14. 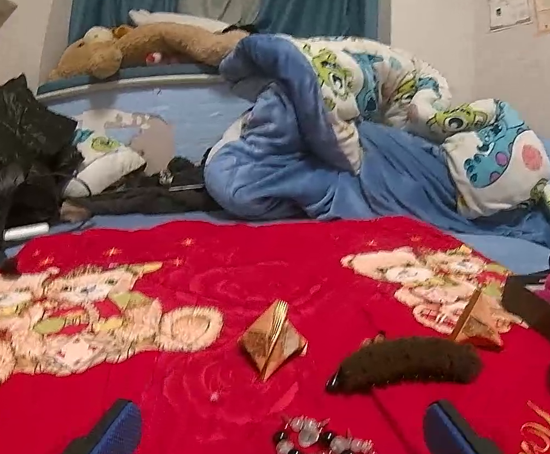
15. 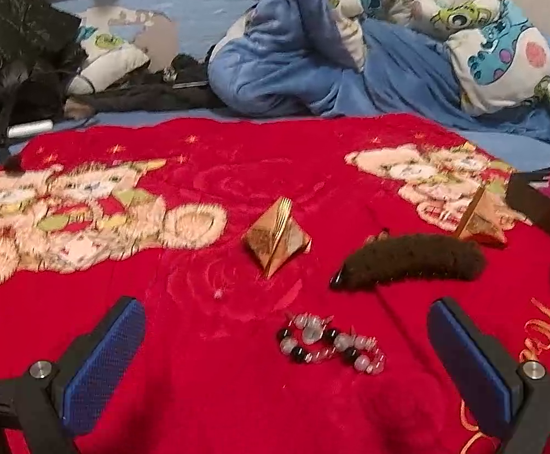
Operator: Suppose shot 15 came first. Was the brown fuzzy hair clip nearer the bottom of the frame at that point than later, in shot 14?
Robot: no
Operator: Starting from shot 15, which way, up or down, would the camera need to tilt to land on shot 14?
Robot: up
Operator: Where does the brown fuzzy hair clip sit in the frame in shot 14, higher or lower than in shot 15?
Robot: lower
